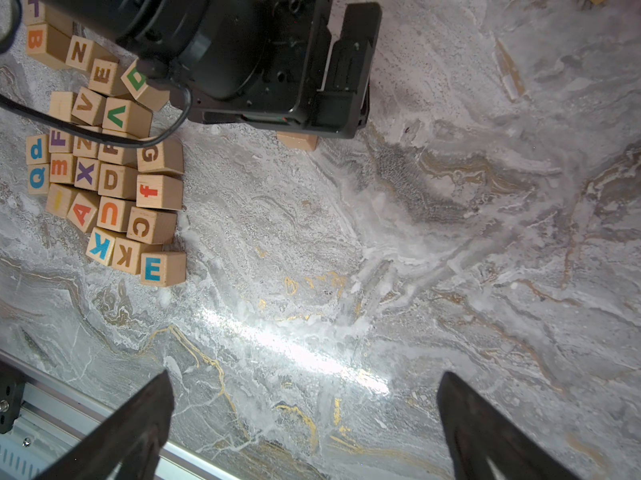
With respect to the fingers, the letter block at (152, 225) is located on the left.
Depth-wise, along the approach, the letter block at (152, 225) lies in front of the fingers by 171 mm.
